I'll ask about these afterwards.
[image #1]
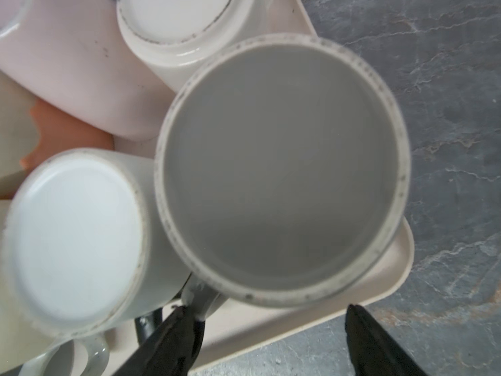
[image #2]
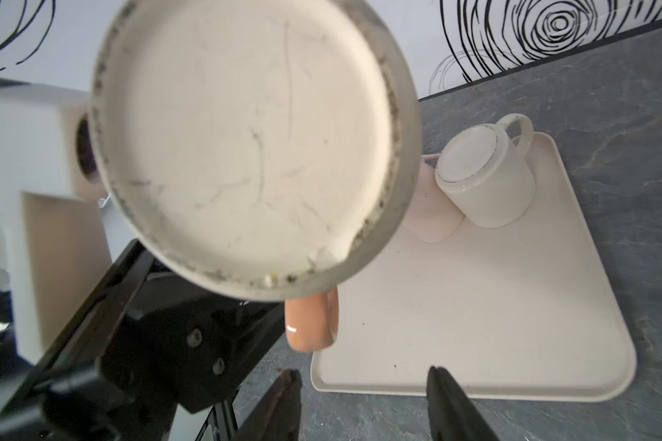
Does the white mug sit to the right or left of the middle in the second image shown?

right

